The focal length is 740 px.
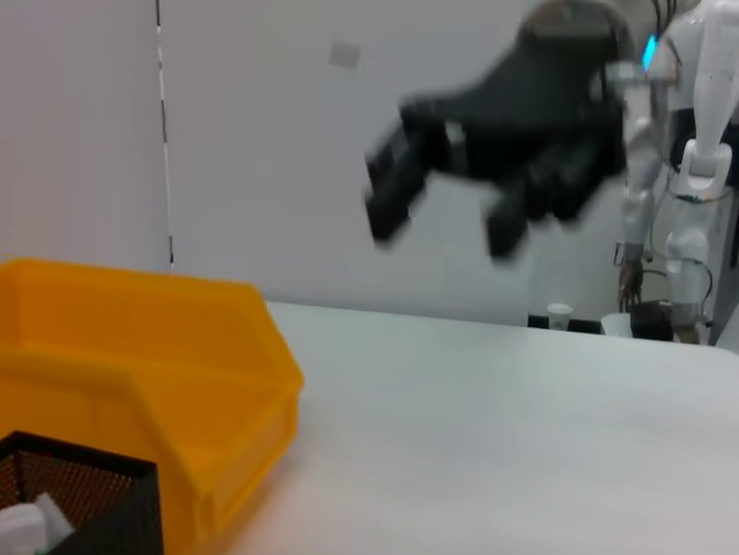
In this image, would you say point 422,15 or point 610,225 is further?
point 610,225

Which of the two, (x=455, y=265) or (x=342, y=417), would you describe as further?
(x=455, y=265)

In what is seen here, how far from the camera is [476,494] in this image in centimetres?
46.6

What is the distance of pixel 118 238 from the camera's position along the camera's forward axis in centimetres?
72.9

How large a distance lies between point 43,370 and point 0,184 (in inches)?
10.27

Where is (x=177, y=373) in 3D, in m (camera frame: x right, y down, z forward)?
(-0.126, 0.063, 0.487)

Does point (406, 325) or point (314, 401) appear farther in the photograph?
point (406, 325)

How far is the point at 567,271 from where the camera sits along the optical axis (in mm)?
2720

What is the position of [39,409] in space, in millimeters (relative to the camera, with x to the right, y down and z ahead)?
(-164, 66, 369)

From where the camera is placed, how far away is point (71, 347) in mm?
505

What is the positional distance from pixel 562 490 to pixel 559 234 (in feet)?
7.488

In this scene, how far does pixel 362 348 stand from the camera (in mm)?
690

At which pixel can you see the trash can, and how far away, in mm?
(133, 348), 492 mm

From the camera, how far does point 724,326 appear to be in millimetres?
1911

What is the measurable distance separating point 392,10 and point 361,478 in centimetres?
45.4

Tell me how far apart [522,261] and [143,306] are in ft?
1.356

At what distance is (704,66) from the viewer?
5.555 ft

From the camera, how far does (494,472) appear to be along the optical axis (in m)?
0.492
